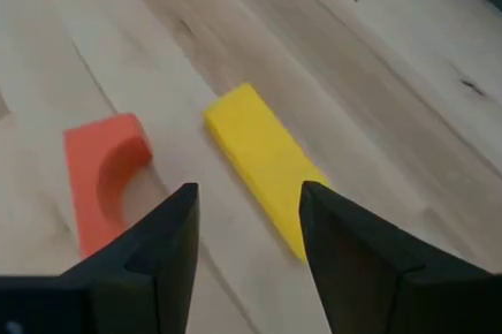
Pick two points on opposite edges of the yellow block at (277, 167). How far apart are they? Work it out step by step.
Physical size ≈ 2.7 cm
Edge pixels: (248, 188), (302, 150)
Apparent size = sqrt((302 - 248)^2 + (188 - 150)^2) = 66 px
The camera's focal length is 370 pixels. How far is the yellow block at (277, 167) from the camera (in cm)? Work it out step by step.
Distance = focal length * physical size / apparent size = 370 * 2.7 / 66 = 15.1 cm
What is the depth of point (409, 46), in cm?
18.5
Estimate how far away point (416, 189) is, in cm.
15.7
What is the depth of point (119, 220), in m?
0.146
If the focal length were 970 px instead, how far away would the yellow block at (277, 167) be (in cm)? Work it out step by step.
Distance = focal length * physical size / apparent size = 970 * 2.7 / 66 = 39.7 cm
